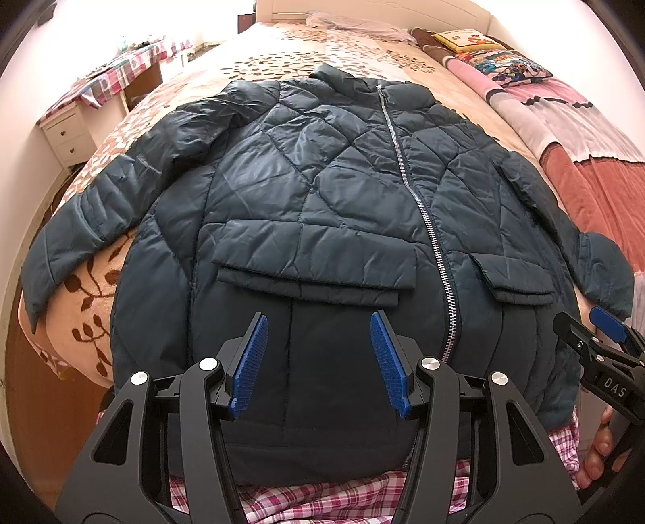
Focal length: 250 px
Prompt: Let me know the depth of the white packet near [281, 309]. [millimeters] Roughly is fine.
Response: Not in frame

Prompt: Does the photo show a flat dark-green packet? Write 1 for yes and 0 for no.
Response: 0

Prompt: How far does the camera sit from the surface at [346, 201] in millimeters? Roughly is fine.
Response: Approx. 205 millimeters

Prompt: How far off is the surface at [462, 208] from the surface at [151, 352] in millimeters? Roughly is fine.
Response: Approx. 316 millimeters

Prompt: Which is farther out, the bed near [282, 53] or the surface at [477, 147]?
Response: The bed near [282, 53]

